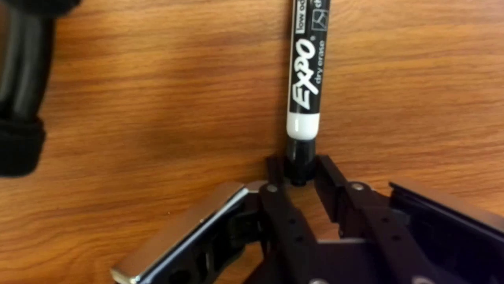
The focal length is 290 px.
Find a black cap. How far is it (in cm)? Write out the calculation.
Position in the image: (300, 159)
Endpoints: (298, 185), (301, 140)
Size in the image = sqrt((301 - 298)^2 + (185 - 140)^2) = 45 px
Real size ≈ 2.7 cm
Distance from the camera = focal length * real size / size in the image = 290 * 2.7 / 45 = 17.4 cm
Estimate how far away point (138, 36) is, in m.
0.157
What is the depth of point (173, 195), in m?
0.188
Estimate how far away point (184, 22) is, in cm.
15.8
